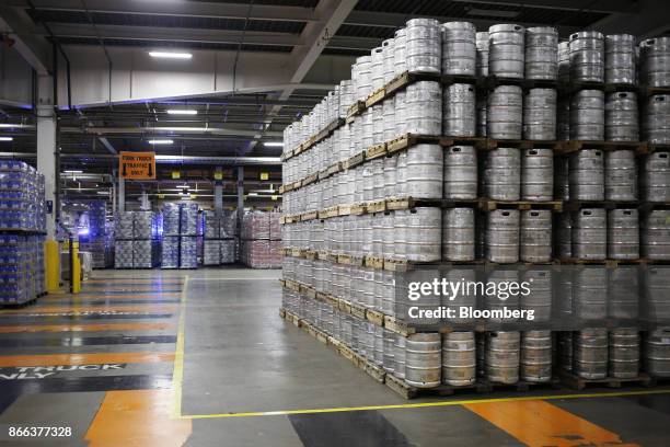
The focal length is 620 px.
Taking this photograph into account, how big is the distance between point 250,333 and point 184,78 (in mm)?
9339

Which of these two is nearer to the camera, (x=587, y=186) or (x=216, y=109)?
(x=587, y=186)

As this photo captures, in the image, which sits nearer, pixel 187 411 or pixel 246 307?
pixel 187 411

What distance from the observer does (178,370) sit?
7.67 m

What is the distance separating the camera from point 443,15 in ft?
44.3

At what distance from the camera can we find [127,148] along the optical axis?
30750 millimetres

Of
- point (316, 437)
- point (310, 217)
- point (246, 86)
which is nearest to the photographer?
point (316, 437)

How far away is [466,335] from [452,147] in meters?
1.94

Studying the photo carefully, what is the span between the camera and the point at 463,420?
556cm

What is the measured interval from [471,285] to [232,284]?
46.9ft

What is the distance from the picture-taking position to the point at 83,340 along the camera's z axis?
32.6ft

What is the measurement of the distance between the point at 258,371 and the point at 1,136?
76.0 feet

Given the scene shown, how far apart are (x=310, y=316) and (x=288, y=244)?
1.87 meters

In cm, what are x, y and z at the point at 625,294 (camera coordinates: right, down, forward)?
(322, 78, 686)

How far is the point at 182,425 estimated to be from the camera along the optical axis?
546cm

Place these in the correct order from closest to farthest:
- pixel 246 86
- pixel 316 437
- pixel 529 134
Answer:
1. pixel 316 437
2. pixel 529 134
3. pixel 246 86

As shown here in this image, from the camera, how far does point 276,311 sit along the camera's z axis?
1312 centimetres

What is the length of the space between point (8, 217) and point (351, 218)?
28.9 ft

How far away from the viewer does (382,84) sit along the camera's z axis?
23.6 ft

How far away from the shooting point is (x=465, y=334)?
6.31 metres

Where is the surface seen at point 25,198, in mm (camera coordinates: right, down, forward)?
(-6792, -541, 13578)

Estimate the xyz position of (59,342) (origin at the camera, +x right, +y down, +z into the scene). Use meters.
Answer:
(-4.33, 1.87, 9.73)

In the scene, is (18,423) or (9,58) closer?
(18,423)
